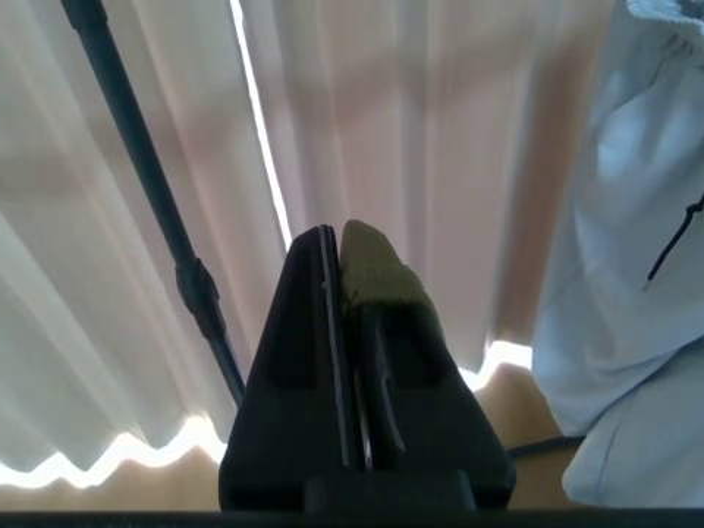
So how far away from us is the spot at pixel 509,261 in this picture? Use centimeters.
91.0 cm

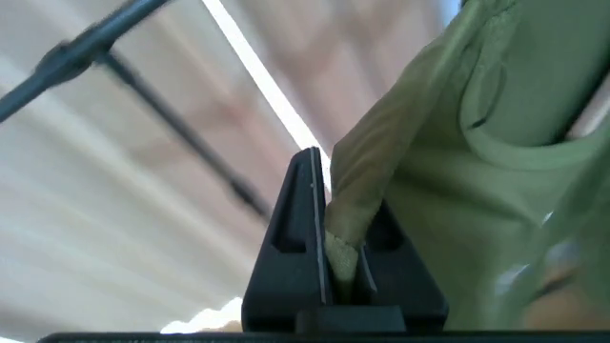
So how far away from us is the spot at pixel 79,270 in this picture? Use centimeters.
96.3 cm

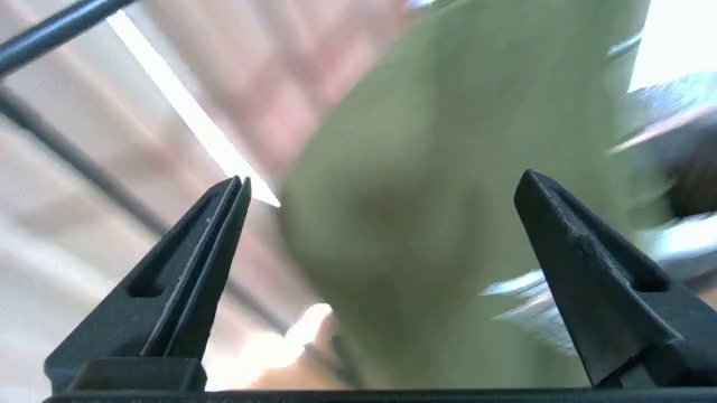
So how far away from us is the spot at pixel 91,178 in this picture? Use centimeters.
68.1 cm

